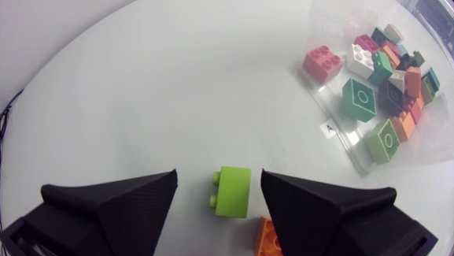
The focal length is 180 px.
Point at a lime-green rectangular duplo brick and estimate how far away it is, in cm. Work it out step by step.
Location: (231, 179)
Endpoints: (218, 190), (249, 193)
Size in pixels = √((249 - 218)² + (193 - 190)²) = 31 px
Real size ≈ 1.9 cm
Depth = focal length × real size / size in pixels = 180 × 1.9 / 31 = 11.0 cm
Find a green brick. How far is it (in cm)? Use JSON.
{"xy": [359, 105], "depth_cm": 12.7}
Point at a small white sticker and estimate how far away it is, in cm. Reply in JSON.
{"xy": [328, 127], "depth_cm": 14.4}
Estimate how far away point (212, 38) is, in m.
0.192
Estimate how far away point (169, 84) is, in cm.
17.2
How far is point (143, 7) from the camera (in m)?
0.243
